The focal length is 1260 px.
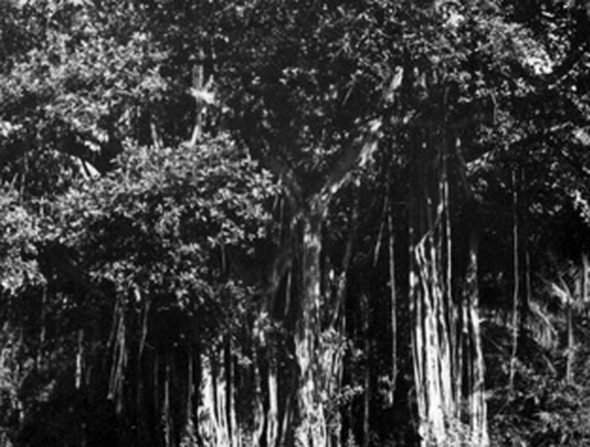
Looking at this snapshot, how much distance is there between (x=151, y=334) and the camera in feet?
62.0

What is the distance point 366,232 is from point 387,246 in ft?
2.32

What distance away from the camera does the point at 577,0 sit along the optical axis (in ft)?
52.3

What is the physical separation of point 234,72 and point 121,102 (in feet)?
5.38

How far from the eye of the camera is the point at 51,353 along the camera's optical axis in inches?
940

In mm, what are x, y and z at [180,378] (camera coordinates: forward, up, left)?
(19660, -2393, 1785)

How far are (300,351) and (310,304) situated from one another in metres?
0.68

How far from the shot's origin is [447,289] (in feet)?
58.6

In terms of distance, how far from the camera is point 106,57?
656 inches

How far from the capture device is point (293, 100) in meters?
17.8

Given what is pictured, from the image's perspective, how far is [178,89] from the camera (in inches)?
696

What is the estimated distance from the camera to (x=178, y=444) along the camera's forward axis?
1951 centimetres

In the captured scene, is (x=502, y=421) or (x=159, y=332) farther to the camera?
(x=159, y=332)

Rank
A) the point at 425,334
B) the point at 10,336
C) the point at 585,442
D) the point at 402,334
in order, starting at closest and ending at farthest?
the point at 585,442, the point at 425,334, the point at 402,334, the point at 10,336

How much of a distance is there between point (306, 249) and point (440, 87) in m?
3.03

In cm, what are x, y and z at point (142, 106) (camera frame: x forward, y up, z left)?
(1733, 162, 211)

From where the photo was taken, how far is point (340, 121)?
18485 mm

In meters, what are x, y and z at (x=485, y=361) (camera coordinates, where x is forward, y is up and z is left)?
(21.82, -2.33, -3.23)

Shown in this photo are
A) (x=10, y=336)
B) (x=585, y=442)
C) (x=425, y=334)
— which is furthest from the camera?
(x=10, y=336)

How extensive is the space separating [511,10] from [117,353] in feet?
26.4

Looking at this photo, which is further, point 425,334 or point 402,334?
point 402,334

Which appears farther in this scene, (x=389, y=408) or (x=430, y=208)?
(x=389, y=408)

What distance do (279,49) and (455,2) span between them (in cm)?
244
